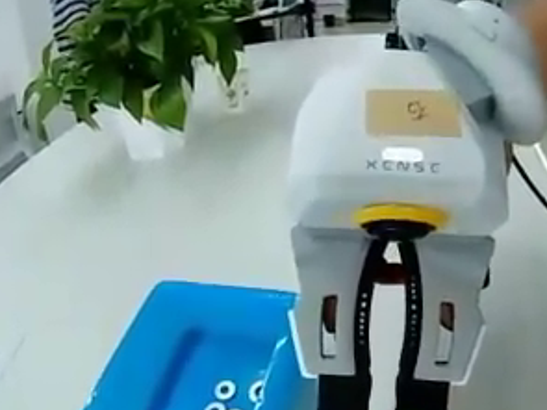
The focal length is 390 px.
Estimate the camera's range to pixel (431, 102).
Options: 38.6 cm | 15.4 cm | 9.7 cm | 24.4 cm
9.7 cm
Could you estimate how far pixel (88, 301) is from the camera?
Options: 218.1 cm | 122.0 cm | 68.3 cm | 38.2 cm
38.2 cm
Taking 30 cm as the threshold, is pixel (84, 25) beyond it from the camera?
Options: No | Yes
Yes
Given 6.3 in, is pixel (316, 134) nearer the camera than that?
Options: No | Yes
Yes
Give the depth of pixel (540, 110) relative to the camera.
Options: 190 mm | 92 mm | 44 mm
92 mm
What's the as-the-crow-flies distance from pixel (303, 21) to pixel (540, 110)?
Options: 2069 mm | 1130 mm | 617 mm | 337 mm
2069 mm
